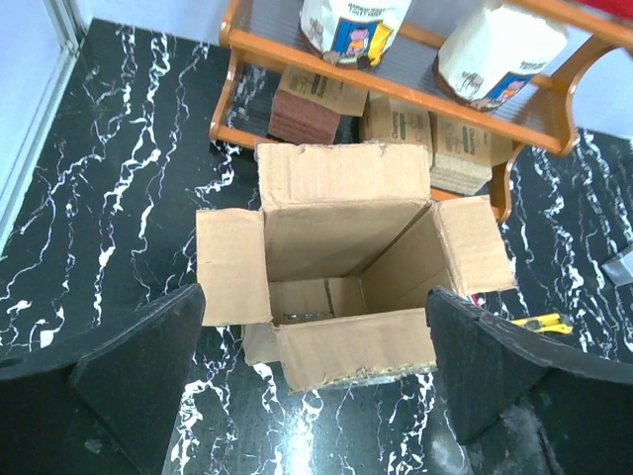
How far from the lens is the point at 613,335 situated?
2.059ft

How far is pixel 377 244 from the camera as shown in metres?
0.437

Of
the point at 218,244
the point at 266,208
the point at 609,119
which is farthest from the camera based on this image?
the point at 609,119

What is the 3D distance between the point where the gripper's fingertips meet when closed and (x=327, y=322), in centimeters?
15.1

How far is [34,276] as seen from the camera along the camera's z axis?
0.449m

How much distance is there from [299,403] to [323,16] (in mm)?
453

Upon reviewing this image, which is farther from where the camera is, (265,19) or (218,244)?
(265,19)

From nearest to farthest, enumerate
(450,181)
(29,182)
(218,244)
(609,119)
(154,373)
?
(154,373) → (218,244) → (29,182) → (450,181) → (609,119)

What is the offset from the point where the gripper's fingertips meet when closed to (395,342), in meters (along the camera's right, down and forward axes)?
(0.058, 0.055, 0.132)

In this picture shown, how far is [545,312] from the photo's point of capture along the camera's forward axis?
612mm

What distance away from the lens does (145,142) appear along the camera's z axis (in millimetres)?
555

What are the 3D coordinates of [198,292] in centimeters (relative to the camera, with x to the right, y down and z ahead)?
(-4.5, 1.9, 14.4)

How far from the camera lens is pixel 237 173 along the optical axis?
0.572 meters

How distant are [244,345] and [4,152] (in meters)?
0.391

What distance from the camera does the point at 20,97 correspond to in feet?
1.674

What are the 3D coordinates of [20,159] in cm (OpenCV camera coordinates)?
(-38.9, -10.6, 49.8)

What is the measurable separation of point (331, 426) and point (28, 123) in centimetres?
56.6

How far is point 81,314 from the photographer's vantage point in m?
0.447

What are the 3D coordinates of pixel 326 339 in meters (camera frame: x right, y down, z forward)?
(0.006, 0.071, 0.277)

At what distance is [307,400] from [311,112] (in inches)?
15.35

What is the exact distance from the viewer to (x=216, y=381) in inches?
17.90

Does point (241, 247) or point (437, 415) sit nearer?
point (241, 247)

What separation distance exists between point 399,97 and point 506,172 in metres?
0.274

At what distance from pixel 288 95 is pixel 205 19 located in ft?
0.713

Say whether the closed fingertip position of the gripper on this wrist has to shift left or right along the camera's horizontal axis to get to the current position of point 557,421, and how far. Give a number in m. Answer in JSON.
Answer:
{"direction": "right", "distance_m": 0.045}

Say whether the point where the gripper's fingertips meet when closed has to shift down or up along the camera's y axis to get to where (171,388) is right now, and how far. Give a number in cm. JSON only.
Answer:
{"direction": "down", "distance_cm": 2.6}

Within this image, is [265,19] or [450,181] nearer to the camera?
[265,19]
